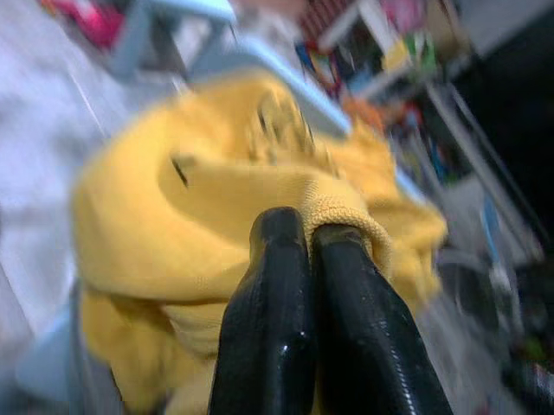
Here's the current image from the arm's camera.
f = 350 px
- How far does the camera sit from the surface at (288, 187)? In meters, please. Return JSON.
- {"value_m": 0.132}
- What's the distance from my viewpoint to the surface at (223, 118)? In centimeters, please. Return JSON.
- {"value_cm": 24.4}
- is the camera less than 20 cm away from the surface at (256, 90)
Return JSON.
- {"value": false}
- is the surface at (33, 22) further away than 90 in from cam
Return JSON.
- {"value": false}
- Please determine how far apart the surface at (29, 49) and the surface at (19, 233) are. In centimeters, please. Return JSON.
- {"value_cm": 49.0}
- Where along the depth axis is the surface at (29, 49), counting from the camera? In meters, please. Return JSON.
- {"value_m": 0.890}
